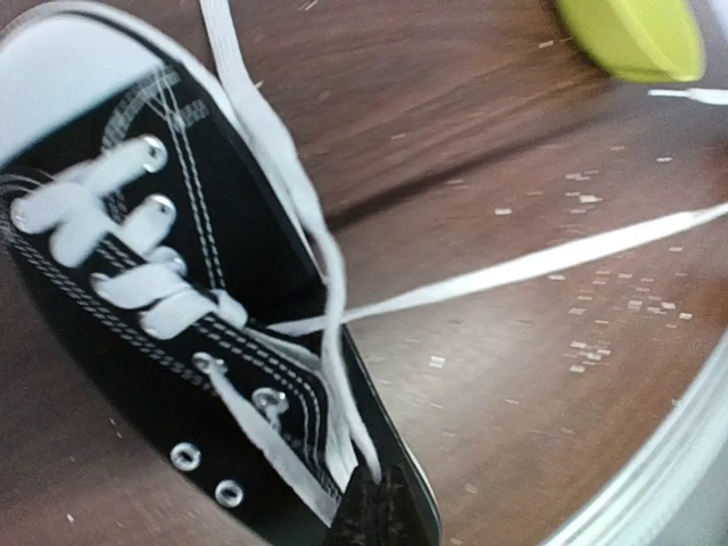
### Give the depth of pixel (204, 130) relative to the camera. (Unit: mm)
About 117 millimetres.

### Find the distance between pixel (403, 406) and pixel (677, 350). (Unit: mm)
About 226 millimetres.

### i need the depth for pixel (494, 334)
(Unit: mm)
About 165 millimetres.

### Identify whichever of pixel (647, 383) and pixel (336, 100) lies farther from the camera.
Pixel (647, 383).

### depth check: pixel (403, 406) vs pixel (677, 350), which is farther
Pixel (677, 350).

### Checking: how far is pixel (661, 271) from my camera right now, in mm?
About 209 millimetres.

